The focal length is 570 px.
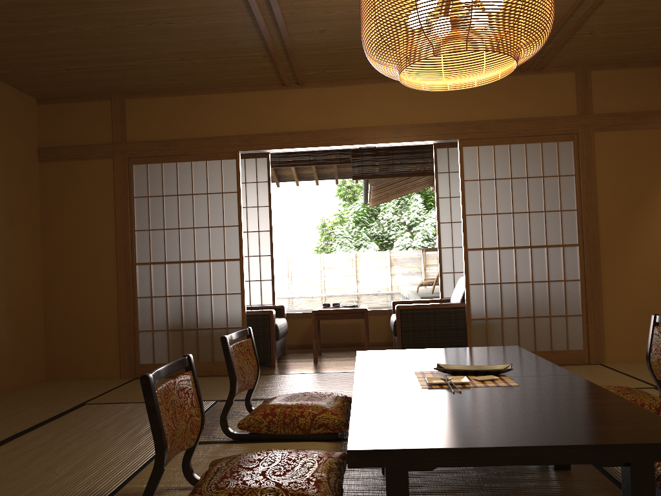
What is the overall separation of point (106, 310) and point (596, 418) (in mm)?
4268

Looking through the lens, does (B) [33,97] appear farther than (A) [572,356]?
Yes

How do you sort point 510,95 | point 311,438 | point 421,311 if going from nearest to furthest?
point 311,438 → point 510,95 → point 421,311

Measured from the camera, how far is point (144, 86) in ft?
16.0

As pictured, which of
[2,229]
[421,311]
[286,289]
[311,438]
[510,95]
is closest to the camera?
[311,438]

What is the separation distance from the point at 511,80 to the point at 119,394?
13.3 feet

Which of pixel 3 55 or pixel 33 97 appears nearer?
pixel 3 55

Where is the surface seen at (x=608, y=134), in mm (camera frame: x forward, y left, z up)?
(4797, -2329, 1045)

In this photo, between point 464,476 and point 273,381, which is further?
point 273,381

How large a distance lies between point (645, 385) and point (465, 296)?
4.95 feet

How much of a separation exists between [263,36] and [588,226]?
9.91 feet

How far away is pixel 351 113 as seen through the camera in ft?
16.2

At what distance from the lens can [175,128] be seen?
5021 millimetres

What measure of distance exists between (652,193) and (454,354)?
8.87 feet

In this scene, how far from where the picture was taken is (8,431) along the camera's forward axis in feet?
11.1

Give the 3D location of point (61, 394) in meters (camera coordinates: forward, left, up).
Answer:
(4.40, 2.07, -1.04)

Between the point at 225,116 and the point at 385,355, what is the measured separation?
274cm

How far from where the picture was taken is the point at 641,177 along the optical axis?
4772 millimetres

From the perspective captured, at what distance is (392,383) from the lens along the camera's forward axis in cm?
253

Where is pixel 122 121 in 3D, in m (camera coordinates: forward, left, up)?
(5.04, 1.83, 1.21)

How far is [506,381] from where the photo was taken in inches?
96.9

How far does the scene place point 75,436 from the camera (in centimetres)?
319

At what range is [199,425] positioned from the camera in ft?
7.53
